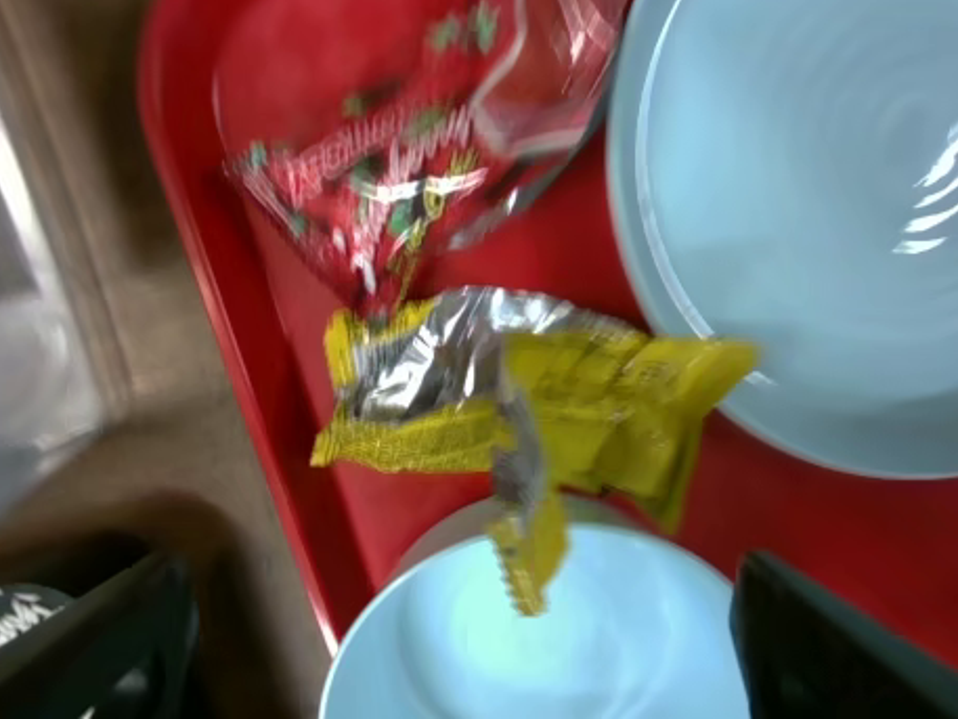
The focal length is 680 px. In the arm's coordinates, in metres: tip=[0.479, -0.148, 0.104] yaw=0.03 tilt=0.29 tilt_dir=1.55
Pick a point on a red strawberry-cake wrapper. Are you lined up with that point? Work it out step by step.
Red strawberry-cake wrapper: pixel (409, 103)
Going straight down, the gripper lands at: (459, 413)
Gap right in the image ≈ -0.012 m
Gap up in the image ≈ 0.078 m
Image right, in the arm's axes = (cos(yaw), sin(yaw)) = (cos(0.03), sin(0.03)) = (1.000, 0.030)
Image up, in the arm's axes = (-sin(yaw), cos(yaw)) = (-0.030, 1.000)
Move = gap right × image right + gap up × image up = -0.012 × (1.000, 0.030) + 0.078 × (-0.030, 1.000) = (-0.014, 0.078) m
Target = tip + move = (0.479, -0.148) + (-0.014, 0.078) = (0.465, -0.070) m
Distance to move = √((-0.014)² + 0.078²) = 0.079 m
Lined up (within 0.02 m)? 0.079 ≥ 0.02, so no
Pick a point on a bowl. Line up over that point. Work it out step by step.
Bowl: pixel (875, 118)
Going straight down, the gripper lands at: (459, 413)
Gap right in the image ≈ 0.113 m
Gap up in the image ≈ 0.081 m
Image right, in the arm's axes = (cos(yaw), sin(yaw)) = (cos(0.03), sin(0.03)) = (1.000, 0.030)
Image up, in the arm's axes = (-sin(yaw), cos(yaw)) = (-0.030, 1.000)
Move = gap right × image right + gap up × image up = 0.113 × (1.000, 0.030) + 0.081 × (-0.030, 1.000) = (0.111, 0.084) m
Target = tip + move = (0.479, -0.148) + (0.111, 0.084) = (0.590, -0.064) m
Distance to move = √(0.111² + 0.084²) = 0.139 m
Lined up before the move (within 0.02 m)? 0.139 ≥ 0.02, so no
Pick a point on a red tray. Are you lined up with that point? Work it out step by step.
Red tray: pixel (950, 554)
Going straight down, the gripper lands at: (459, 413)
Gap right in the image ≈ 0.158 m
Gap up in the image ≈ -0.053 m
Image right, in the arm's axes = (cos(yaw), sin(yaw)) = (cos(0.03), sin(0.03)) = (1.000, 0.030)
Image up, in the arm's axes = (-sin(yaw), cos(yaw)) = (-0.030, 1.000)
Move = gap right × image right + gap up × image up = 0.158 × (1.000, 0.030) + (-0.053) × (-0.030, 1.000) = (0.160, -0.048) m
Target = tip + move = (0.479, -0.148) + (0.160, -0.048) = (0.639, -0.196) m
Distance to move = √(0.160² + (-0.048)²) = 0.167 m
Lined up (within 0.02 m)? 0.167 ≥ 0.02, so no
